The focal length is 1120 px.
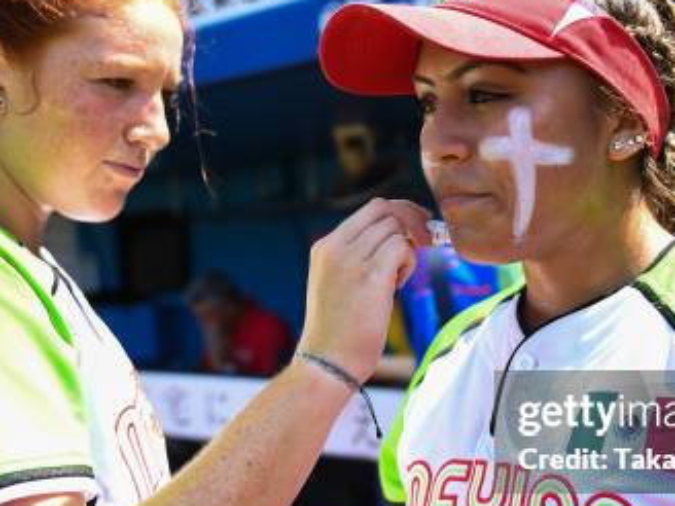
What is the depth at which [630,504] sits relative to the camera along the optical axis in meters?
1.13

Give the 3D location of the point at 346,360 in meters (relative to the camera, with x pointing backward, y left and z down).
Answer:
(-1.02, -0.01, 0.10)

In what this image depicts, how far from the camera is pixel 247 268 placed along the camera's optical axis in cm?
889

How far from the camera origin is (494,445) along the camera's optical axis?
4.22 feet

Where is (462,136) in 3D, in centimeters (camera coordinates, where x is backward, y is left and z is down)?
(-123, -14, -13)

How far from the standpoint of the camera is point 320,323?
1034 mm

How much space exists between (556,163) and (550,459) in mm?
324

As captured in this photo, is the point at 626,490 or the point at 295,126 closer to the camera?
the point at 626,490

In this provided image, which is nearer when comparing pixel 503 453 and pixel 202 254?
pixel 503 453

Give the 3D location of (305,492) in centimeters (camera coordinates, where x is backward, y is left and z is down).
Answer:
(-393, 11, 84)

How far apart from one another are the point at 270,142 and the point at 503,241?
6.10 m

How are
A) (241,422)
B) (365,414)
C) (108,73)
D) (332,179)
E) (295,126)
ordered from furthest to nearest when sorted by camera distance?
(332,179) > (295,126) > (365,414) > (108,73) > (241,422)

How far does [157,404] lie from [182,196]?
4.91m

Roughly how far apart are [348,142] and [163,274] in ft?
10.4

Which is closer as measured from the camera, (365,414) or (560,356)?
(560,356)

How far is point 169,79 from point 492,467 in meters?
0.57

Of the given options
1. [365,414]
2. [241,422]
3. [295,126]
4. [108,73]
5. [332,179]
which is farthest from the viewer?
[332,179]

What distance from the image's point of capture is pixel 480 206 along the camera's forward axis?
1243 millimetres

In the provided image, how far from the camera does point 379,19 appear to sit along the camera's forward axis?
129 centimetres

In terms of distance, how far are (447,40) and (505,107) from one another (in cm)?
10

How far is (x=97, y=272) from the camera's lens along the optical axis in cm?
990

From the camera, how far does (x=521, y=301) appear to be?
1395mm

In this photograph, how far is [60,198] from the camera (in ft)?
4.10
